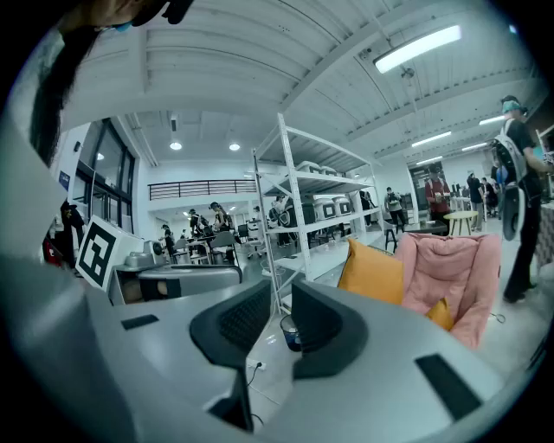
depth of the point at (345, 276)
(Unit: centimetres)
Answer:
54.7cm
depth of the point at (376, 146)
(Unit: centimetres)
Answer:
335.5cm
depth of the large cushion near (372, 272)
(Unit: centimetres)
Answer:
51.5cm
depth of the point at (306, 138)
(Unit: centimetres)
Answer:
110.5cm
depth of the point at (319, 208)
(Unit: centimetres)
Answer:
134.8cm
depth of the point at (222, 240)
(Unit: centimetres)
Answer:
228.6cm
